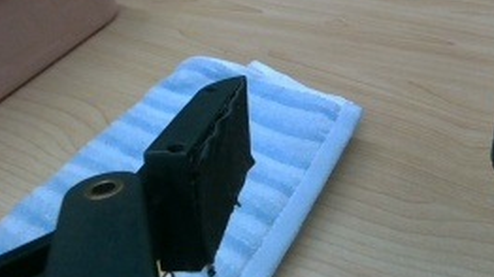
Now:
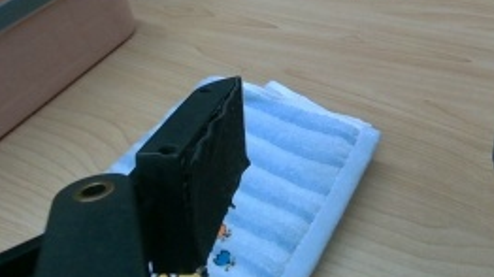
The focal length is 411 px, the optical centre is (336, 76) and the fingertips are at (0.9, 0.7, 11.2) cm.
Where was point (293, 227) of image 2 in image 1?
[272, 200]
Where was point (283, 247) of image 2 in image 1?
[262, 221]
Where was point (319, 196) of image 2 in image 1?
[299, 171]
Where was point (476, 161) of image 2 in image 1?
[459, 139]
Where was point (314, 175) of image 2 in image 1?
[295, 151]
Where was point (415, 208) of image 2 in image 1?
[397, 184]
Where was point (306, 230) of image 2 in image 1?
[285, 204]
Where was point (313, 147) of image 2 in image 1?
[294, 124]
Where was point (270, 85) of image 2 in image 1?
[252, 64]
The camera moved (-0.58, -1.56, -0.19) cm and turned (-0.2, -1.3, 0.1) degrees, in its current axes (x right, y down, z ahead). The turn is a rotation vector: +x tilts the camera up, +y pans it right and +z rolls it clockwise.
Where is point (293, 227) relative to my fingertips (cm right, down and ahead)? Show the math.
Same point in image 1: (272, 200)
Lens distortion: small
With the camera's turn undone = (272, 200) rotated by (0.2, 1.3, -0.1) degrees = (282, 198)
Disparity in y = 198 - 227 = -29 px
Pixels from centre = 198 - 76 = 122 px
Depth = (focal length · move down - pixels from centre · move ahead) / disparity = (411 · (-1.56) - 122 · (-0.19)) / (-29) = (-641.16 - (-23.18)) / (-29) = -617.98 / (-29) = 21.3 cm
Right of the camera = (x - centre x) · depth / focal length = (293 - 336) · 21.3 / 411 = -2.2 cm
Down from the camera = (y - centre y) · depth / focal length = (227 - 76) · 21.3 / 411 = 7.8 cm
Offset = (right, down, depth) - fingertips = (-2.2, 7.8, 21.3) - (0.9, 0.7, 11.2) = (-3.1, 7.1, 10.1) cm
Between the fingers? no
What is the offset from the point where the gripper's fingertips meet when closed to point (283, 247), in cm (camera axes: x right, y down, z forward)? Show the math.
Same point in image 1: (262, 221)
Lens distortion: small
With the camera's turn undone = (262, 221) rotated by (0.2, 1.3, -0.1) degrees = (272, 219)
Disparity in y = 219 - 247 = -28 px
Pixels from centre = 219 - 76 = 143 px
Depth = (focal length · move down - pixels from centre · move ahead) / disparity = (411 · (-1.56) - 143 · (-0.19)) / (-28) = (-641.16 - (-27.17)) / (-28) = -613.99 / (-28) = 21.9 cm
Right of the camera = (x - centre x) · depth / focal length = (283 - 336) · 21.9 / 411 = -2.8 cm
Down from the camera = (y - centre y) · depth / focal length = (247 - 76) · 21.9 / 411 = 9.1 cm
Offset = (right, down, depth) - fingertips = (-2.8, 9.1, 21.9) - (0.9, 0.7, 11.2) = (-3.7, 8.4, 10.7) cm
Between the fingers? no
